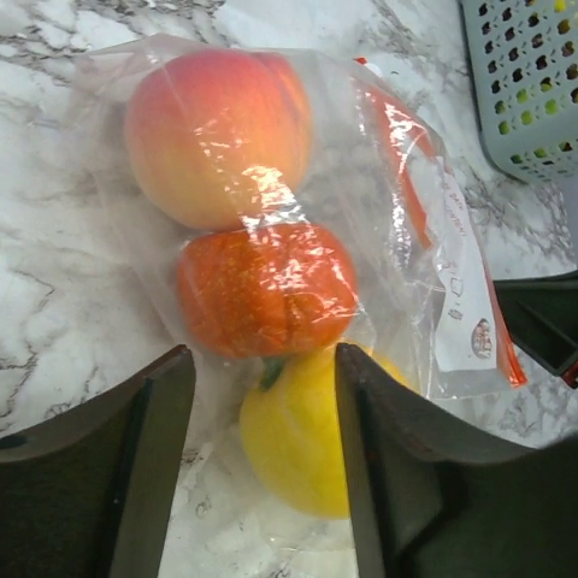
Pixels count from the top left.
Operator: left shift needed to align gripper with the teal basket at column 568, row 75? Yes or no?
Robot: no
Operator: How far does the lemon at column 288, row 420 sit to either side of the jaws?
Robot: right 0.8 centimeters
Operator: In 3D, how far are the fingertips from the red-orange tomato at column 270, row 292?
Robot: ~2.5 centimeters
